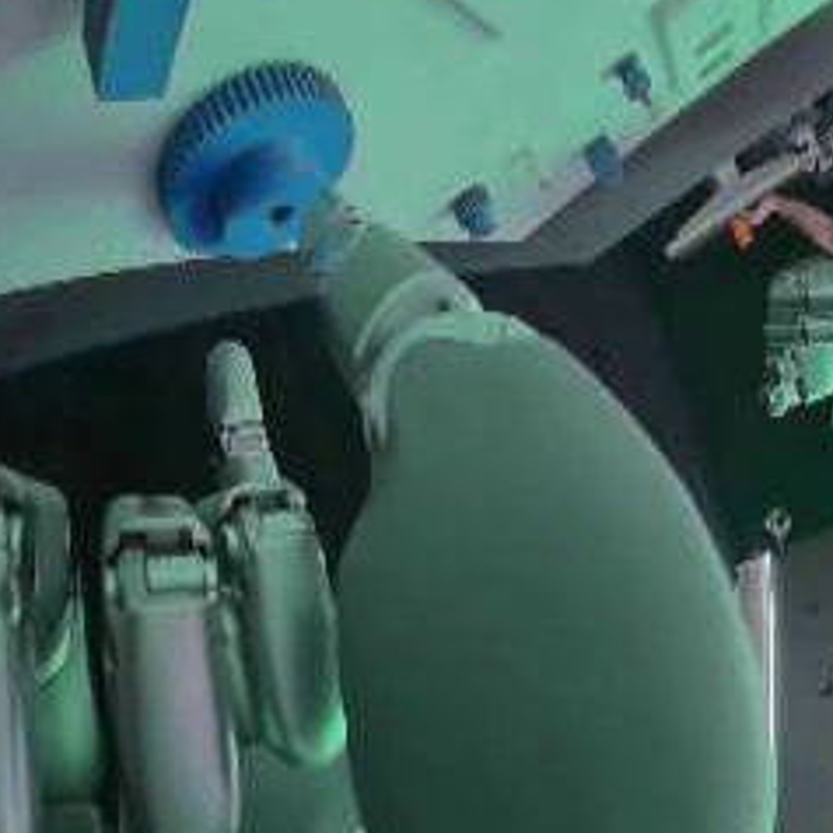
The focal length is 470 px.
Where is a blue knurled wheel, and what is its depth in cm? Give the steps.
Pixel: (246, 169)
Edge pixels: (190, 246), (314, 71)
Apparent span = √((314 − 190)² + (246 − 71)²) = 214 px
Actual span ≈ 5.5 cm
Distance from the camera = focal length × actual span / apparent span = 470 × 5.5 / 214 = 12.1 cm
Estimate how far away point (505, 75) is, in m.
0.153
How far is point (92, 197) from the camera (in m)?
0.111
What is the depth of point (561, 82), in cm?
17.4
